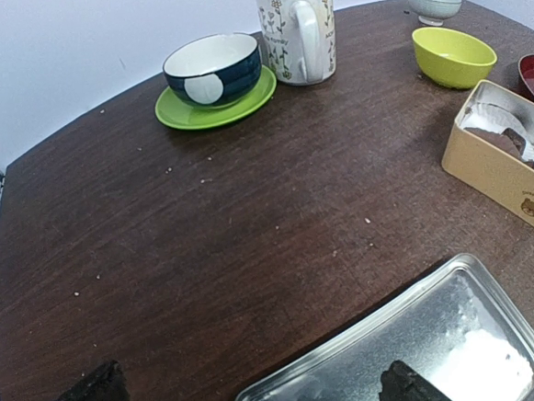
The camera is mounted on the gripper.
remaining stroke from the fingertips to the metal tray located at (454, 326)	63 mm
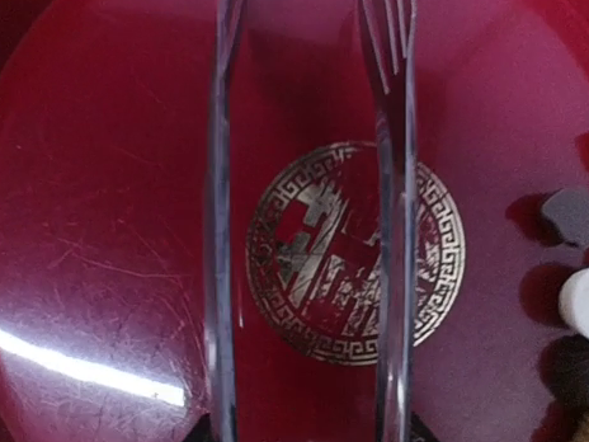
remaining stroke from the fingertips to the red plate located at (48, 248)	42 mm
